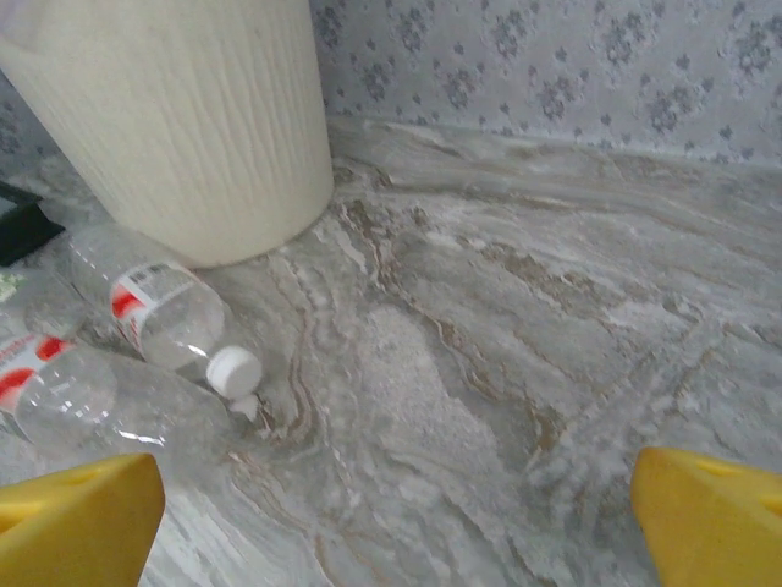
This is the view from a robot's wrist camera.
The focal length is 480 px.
Prompt: Is there more horizontal room between the white cap at (235, 372) and the left edge of the photo than between it and the right edge?
Response: no

Prompt: Relative to the gripper in the camera image, which side does the bottle at (172, 317) leave unoccupied, right or left?
Response: right

